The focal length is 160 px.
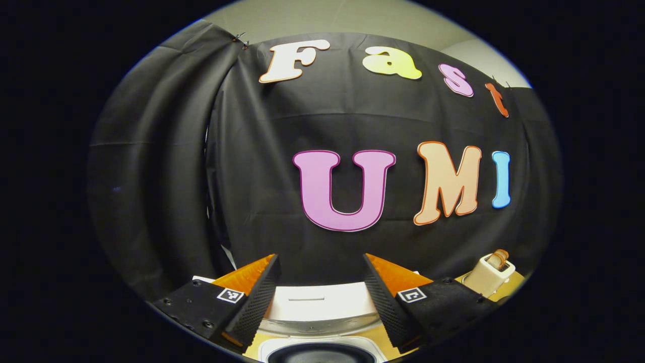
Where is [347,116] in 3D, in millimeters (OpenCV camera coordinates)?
(86, -247, 474)

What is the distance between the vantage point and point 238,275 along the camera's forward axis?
0.092 meters

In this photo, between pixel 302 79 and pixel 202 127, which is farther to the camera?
pixel 302 79

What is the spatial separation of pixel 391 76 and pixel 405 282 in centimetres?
68.1

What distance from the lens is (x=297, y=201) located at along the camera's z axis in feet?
1.720

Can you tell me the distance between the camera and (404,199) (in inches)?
18.22

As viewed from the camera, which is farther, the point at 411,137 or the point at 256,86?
the point at 256,86

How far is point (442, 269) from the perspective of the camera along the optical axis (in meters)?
0.484

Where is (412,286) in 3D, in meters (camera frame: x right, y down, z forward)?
(0.059, 0.075, 0.071)

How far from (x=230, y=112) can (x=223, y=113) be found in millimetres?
26

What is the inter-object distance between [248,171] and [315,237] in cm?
33.8

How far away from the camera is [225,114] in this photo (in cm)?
45.0

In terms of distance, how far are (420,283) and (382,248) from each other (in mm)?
481

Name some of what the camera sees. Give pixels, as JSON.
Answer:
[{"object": "toaster", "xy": [489, 275]}]

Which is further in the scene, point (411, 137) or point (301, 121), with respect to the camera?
point (301, 121)

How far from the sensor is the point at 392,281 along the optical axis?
0.086 metres

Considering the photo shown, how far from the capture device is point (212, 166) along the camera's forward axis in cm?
45.1

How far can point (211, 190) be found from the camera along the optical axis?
444 mm
